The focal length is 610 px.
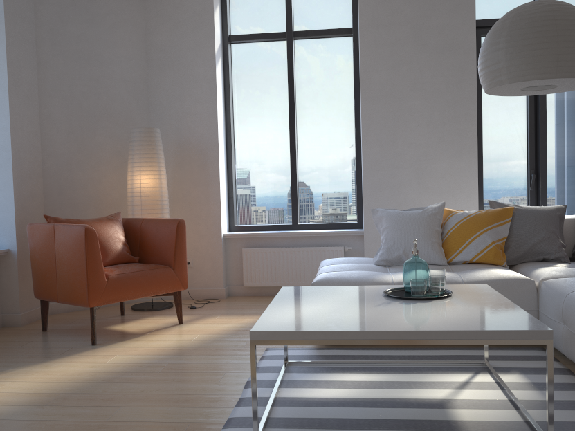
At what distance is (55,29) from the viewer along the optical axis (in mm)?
5147

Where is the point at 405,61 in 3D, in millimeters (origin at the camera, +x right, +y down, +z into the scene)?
(1038, -1353, 5422)

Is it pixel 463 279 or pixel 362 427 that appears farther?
pixel 463 279

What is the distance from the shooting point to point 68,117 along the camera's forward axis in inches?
205

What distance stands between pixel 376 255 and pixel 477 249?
70cm

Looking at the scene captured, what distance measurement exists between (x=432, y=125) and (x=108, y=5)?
305cm

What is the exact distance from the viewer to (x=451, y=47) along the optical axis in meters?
5.38

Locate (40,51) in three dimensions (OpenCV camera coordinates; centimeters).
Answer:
(-204, -136, 507)

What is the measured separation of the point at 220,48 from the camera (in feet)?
19.1

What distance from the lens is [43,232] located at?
426 centimetres

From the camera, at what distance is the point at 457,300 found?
2.81 m

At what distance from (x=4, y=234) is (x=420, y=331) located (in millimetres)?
3610

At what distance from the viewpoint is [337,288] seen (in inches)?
129

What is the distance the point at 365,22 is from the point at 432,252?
232cm

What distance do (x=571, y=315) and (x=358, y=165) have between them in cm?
304

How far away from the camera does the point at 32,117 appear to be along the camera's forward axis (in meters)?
4.95

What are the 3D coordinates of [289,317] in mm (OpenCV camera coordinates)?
(8, 421, 2533)

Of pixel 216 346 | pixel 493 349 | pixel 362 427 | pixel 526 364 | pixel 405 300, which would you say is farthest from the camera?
pixel 216 346

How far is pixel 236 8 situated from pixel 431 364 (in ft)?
13.6

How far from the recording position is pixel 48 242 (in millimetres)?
4227

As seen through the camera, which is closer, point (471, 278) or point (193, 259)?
point (471, 278)

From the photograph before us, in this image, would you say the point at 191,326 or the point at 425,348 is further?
the point at 191,326

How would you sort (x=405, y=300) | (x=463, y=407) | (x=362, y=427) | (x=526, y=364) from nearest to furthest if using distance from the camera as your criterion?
(x=362, y=427), (x=463, y=407), (x=405, y=300), (x=526, y=364)
